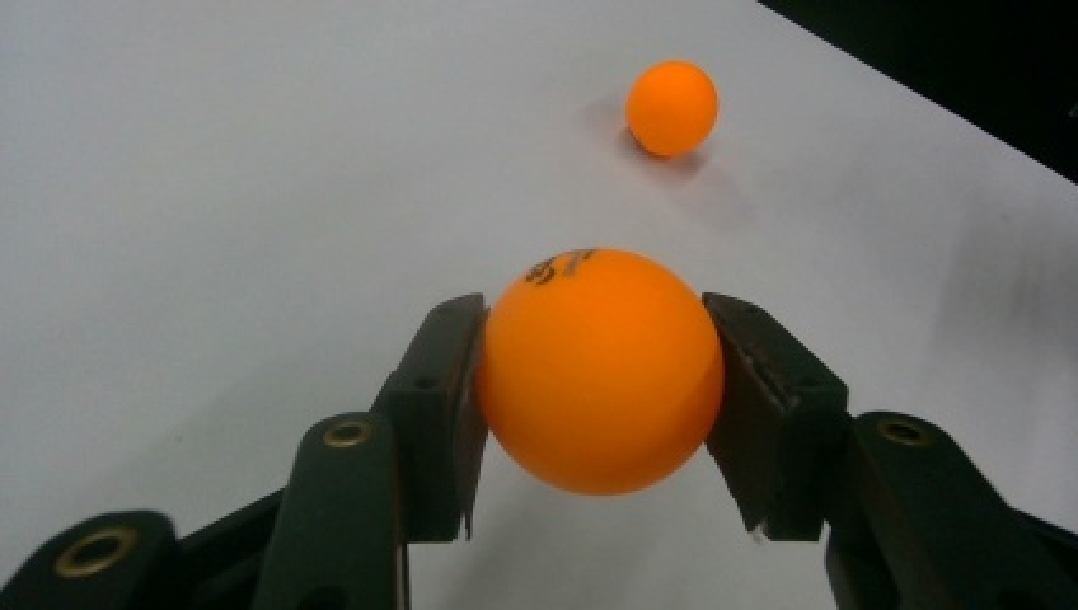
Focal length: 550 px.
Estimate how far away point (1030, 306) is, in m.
0.256
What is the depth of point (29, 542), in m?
0.122
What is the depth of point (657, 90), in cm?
22.9
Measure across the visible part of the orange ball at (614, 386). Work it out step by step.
Actual size ≈ 3.4 cm
Opposite edges: (512, 285), (687, 459)
Apparent size = √((687 − 512)² + (459 − 285)²) = 247 px
